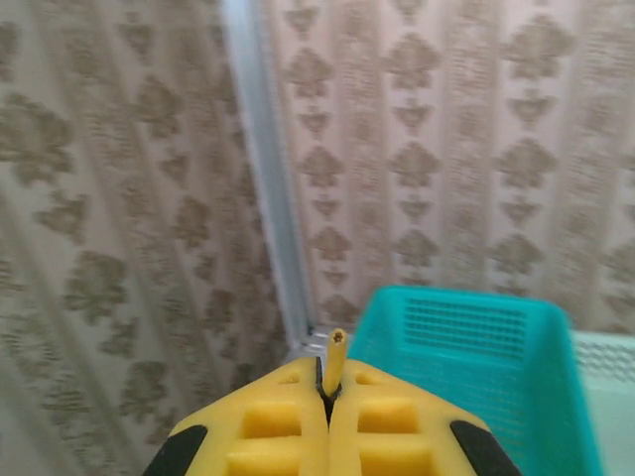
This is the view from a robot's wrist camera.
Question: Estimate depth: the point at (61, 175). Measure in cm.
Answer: I'd estimate 32.1 centimetres.

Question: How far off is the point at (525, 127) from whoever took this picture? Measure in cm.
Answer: Estimated at 47.6 centimetres.

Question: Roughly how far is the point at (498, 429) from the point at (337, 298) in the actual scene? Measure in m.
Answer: approx 0.325 metres

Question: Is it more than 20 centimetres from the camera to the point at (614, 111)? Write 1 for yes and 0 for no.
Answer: 1

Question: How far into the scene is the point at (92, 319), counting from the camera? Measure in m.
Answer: Maybe 0.355 metres.

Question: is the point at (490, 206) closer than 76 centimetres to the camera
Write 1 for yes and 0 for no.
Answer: 1

